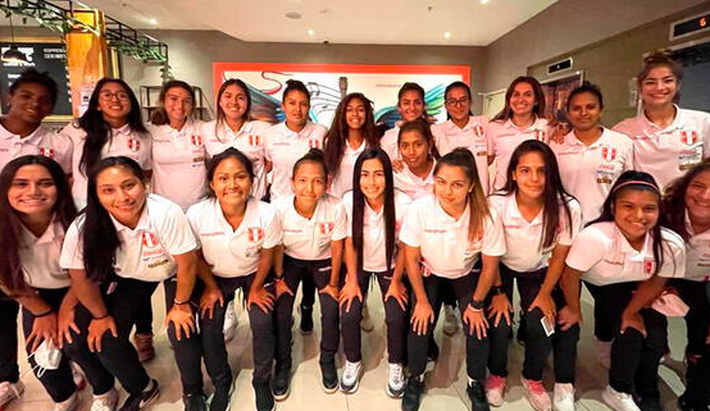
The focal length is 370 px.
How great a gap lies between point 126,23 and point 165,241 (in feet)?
24.7

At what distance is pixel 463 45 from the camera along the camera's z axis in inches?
316

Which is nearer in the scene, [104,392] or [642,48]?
[104,392]

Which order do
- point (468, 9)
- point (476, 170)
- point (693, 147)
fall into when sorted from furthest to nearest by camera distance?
point (468, 9)
point (693, 147)
point (476, 170)

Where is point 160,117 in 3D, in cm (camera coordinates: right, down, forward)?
(-129, -59, 253)

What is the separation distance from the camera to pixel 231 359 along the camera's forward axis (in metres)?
2.36

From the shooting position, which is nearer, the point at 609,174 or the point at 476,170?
the point at 476,170

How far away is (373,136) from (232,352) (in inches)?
67.8

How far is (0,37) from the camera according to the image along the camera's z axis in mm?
7687

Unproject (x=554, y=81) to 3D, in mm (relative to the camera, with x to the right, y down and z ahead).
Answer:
(3060, -1898, 5638)

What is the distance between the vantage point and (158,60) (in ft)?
25.2

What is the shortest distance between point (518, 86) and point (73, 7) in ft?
23.9

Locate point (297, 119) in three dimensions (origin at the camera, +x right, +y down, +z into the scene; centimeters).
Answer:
(-38, -58, 254)

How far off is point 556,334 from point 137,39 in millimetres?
8532

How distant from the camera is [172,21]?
721cm

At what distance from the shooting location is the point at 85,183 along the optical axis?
2208 mm

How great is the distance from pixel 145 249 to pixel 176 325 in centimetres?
39

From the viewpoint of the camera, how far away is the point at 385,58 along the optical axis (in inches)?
316

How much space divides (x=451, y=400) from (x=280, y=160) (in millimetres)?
1809

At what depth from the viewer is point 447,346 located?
247 cm

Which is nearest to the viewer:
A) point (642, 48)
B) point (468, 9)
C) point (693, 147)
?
point (693, 147)

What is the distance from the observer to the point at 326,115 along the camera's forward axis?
676 centimetres

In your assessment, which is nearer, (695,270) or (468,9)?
(695,270)
